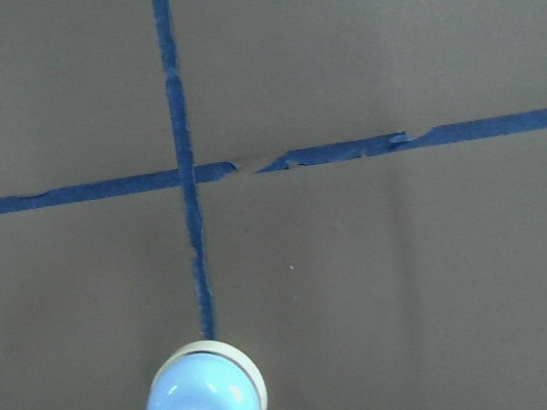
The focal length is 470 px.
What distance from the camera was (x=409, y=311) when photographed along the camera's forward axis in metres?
0.26

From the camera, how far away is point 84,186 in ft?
0.92

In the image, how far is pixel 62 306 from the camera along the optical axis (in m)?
0.28

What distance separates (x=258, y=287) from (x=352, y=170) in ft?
0.28

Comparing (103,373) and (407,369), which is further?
(103,373)

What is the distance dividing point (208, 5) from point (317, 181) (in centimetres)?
12.0

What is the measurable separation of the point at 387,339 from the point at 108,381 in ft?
0.54

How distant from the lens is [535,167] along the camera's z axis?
252mm

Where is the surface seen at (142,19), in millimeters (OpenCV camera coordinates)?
(-77, -110, 278)

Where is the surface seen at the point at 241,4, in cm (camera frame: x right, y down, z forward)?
(-1.9, -11.5, 27.1)

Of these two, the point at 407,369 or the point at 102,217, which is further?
the point at 102,217

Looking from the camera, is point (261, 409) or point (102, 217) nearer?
point (261, 409)

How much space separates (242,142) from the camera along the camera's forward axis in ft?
0.89

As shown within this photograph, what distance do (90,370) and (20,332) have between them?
50 millimetres

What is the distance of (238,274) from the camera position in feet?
0.89

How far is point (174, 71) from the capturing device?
10.84 inches

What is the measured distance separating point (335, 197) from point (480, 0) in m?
0.13

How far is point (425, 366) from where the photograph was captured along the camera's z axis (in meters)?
0.26

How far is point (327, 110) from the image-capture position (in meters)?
0.27

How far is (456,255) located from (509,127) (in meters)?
0.07

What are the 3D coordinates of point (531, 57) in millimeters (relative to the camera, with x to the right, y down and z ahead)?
(136, -78, 253)
